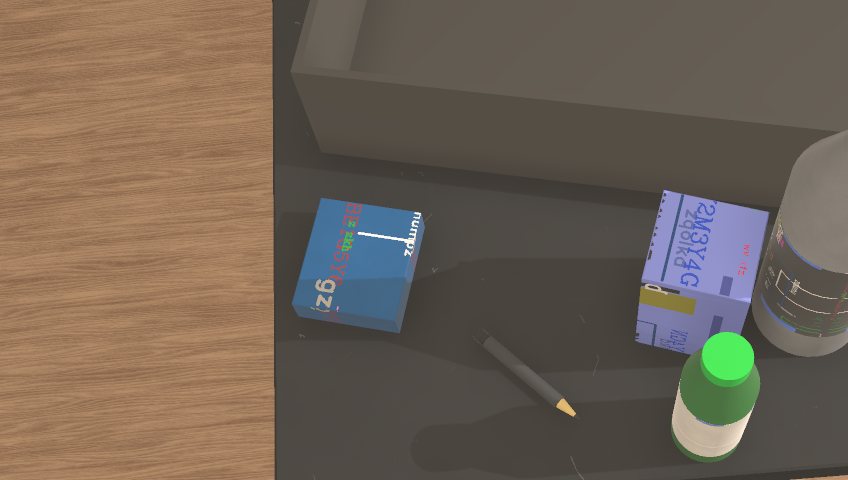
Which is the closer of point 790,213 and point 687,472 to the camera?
point 790,213

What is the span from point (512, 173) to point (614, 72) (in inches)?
4.70

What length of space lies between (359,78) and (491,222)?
6.23 inches

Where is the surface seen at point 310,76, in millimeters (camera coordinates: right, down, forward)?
(-81, -116, 908)

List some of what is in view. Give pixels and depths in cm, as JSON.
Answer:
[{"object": "box", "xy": [698, 271], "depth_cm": 81.1}]

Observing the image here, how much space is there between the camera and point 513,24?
1042 mm

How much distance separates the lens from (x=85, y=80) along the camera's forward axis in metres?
1.996

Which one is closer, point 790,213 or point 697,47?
point 790,213

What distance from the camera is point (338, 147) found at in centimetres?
100.2

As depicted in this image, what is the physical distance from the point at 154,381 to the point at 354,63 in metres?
0.864

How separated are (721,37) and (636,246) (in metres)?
0.194

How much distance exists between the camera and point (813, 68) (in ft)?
3.261

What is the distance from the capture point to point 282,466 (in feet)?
2.992

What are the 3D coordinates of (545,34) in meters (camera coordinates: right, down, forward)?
(0.098, -0.166, 1.035)

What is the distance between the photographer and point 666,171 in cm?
93.5

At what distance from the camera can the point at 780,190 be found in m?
0.928

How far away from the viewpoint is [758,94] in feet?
3.248

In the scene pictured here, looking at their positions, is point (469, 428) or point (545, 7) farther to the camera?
point (545, 7)
